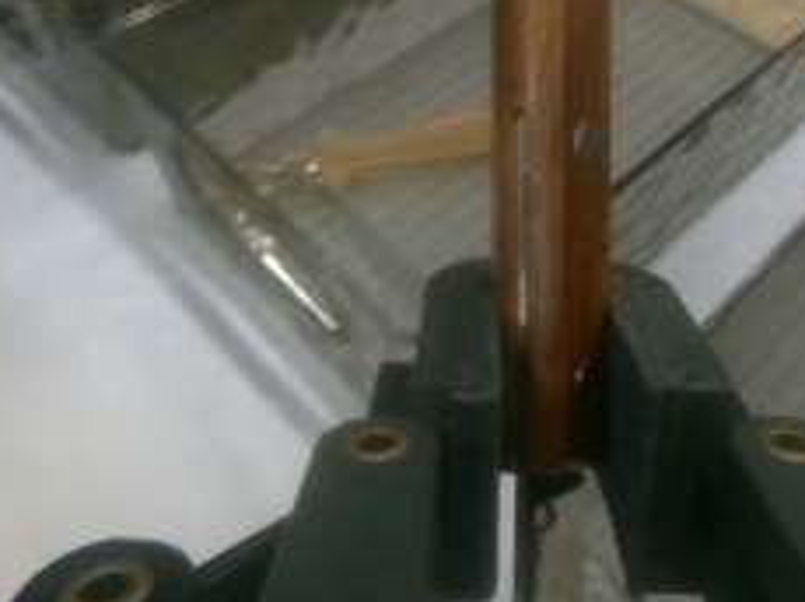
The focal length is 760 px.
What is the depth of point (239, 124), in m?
0.296
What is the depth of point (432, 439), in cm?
7.0
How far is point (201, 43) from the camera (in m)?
0.260
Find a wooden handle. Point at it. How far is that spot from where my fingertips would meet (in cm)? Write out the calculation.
Where the fingertips would meet: at (535, 314), depth ≈ 11.2 cm
Wooden handle: at (551, 113), depth ≈ 8.5 cm
Forward = object depth − fingertip depth = 8.5 − 11.2 = -2.7 cm
Right of the fingertips ≈ 0.0 cm
Down from the fingertips ≈ -2.4 cm
Distance = √(forward² + right² + down²) = √((-2.7)² + 0.0² + (-2.4)²) = 3.6 cm
